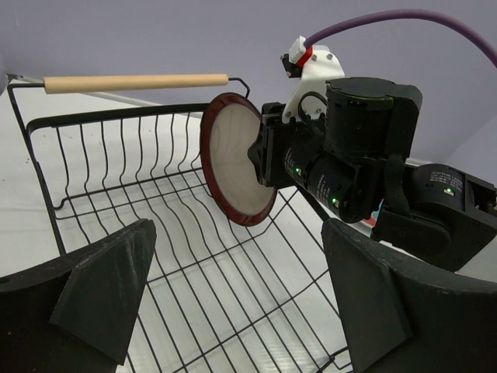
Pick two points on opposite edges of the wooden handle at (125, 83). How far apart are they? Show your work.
Actual span: about 24.0 cm
Opposite edges: (44, 85), (227, 81)
Apparent span = sqrt((227 - 44)^2 + (85 - 81)^2) = 183 px
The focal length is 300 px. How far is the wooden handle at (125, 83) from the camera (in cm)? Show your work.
Distance = focal length * actual span / apparent span = 300 * 24.0 / 183 = 39.3 cm
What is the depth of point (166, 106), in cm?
43.8
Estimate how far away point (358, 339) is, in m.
0.10
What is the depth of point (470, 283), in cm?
6.8
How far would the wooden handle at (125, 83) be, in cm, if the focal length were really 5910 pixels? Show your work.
Distance = focal length * actual span / apparent span = 5910 * 24.0 / 183 = 775.1 cm
